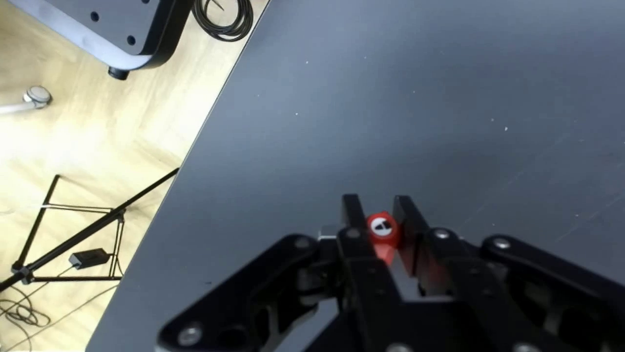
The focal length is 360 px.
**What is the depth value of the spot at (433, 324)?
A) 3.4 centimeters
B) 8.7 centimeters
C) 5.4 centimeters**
B)

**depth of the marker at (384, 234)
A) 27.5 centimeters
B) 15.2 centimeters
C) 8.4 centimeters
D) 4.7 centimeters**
B)

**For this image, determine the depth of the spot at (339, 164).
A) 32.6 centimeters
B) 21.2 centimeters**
A)

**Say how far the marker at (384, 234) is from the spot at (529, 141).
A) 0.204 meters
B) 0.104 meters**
A)

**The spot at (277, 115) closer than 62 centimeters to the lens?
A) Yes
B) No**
A)

